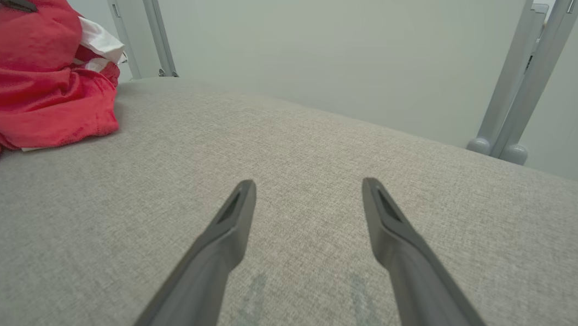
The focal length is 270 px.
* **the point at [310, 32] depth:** 0.60 m.
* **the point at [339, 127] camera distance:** 0.28 m.
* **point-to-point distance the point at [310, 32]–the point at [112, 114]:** 0.46 m.
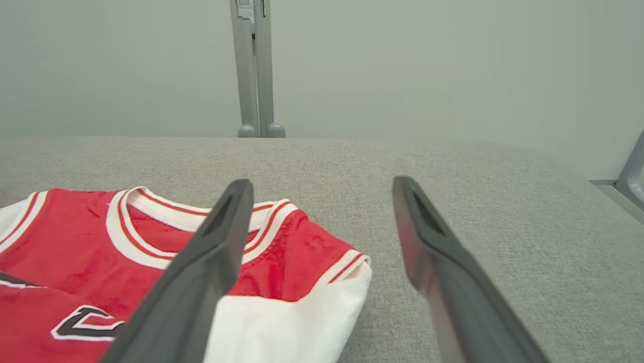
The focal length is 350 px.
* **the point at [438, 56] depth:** 0.76 m.
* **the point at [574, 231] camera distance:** 0.33 m.
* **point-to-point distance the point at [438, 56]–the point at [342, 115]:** 0.24 m.
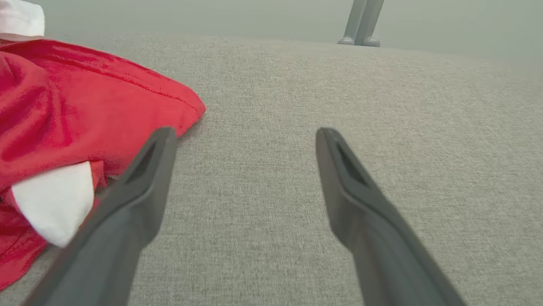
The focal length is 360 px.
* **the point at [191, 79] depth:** 0.30 m.
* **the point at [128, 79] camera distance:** 0.24 m.
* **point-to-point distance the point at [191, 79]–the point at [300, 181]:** 0.14 m.
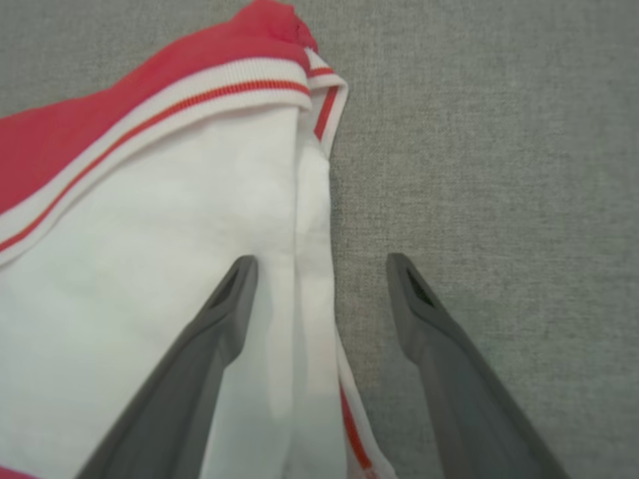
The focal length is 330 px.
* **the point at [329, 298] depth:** 0.11 m.
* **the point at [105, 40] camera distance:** 0.15 m.
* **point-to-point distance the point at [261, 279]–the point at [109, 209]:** 0.07 m.
